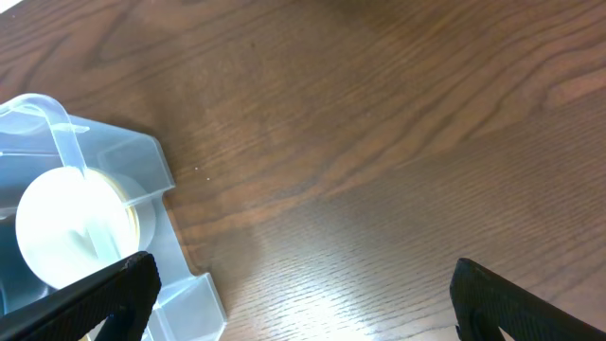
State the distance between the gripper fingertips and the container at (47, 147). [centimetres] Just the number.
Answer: 39.5
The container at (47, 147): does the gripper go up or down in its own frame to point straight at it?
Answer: down
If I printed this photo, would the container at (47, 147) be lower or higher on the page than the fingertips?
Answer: higher
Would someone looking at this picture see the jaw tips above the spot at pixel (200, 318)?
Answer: yes
